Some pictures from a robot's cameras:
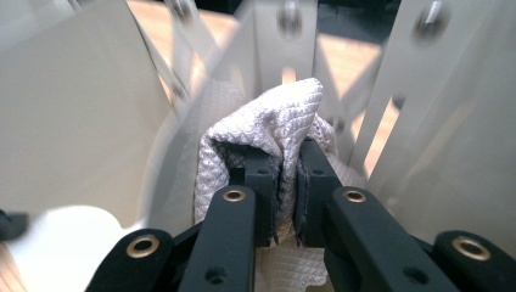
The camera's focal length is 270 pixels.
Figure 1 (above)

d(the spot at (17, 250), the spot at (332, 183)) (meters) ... 0.255
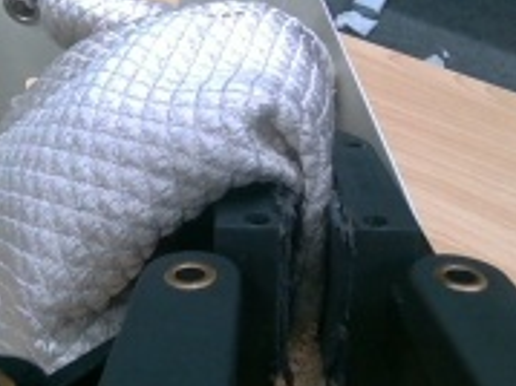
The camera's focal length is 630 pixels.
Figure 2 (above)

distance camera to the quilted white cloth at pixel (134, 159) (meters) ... 0.084
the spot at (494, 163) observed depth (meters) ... 0.347
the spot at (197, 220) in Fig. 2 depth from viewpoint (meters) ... 0.088
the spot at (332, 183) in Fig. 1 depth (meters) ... 0.078
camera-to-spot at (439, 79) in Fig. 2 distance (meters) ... 0.385
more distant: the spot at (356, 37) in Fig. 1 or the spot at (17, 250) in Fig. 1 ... spot at (356, 37) in Fig. 1
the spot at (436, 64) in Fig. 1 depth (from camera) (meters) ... 0.094
